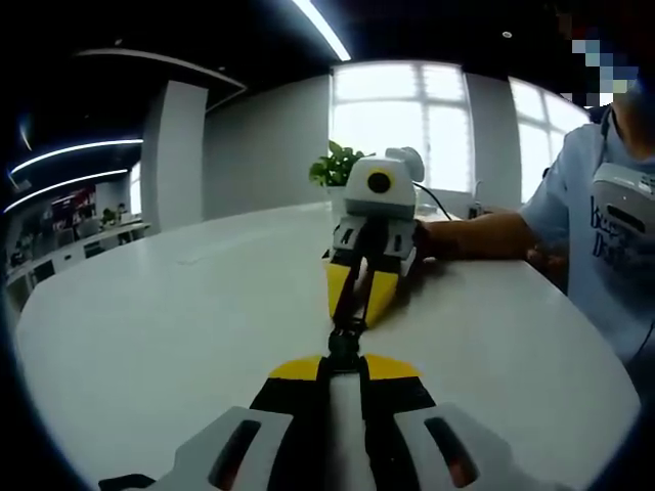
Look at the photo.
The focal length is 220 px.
Q1. If you stretched a string from pixel (389, 346) straight to pixel (282, 141), how long would it be? [cm] Leave out the unit.
A1. 263.8

Q2. How much extra depth does pixel (187, 192) have over pixel (189, 410)? [cm] Leave out the unit.
A2. 200.8

Q3. How far does pixel (178, 258) lie from the point of view of this shot? [cm] Leave out the unit.
A3. 33.7

